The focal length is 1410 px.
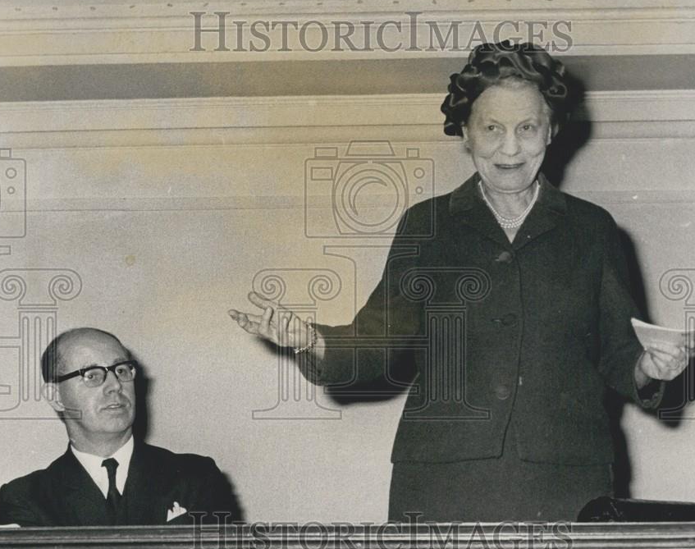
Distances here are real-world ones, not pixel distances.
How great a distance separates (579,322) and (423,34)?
1102mm

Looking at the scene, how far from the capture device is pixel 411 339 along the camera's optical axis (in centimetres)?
476

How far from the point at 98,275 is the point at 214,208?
484 mm

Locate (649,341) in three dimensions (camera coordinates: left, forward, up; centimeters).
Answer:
(-96, 448, -21)

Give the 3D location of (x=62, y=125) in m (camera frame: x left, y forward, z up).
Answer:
(1.04, 5.16, 0.54)

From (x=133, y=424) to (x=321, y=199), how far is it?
102 centimetres

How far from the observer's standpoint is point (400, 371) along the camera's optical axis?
190 inches

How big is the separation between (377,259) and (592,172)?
823mm

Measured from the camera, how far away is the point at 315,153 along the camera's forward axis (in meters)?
5.06

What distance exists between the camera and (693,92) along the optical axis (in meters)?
5.01

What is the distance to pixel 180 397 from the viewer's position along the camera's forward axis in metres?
5.03

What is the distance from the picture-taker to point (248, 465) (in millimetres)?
4968

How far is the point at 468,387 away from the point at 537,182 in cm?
74

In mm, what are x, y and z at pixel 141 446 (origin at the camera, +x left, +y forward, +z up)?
(705, 4842, -590)

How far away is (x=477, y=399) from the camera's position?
468 cm

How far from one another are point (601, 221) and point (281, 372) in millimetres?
1233

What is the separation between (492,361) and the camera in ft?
15.4

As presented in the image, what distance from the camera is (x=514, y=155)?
473 centimetres
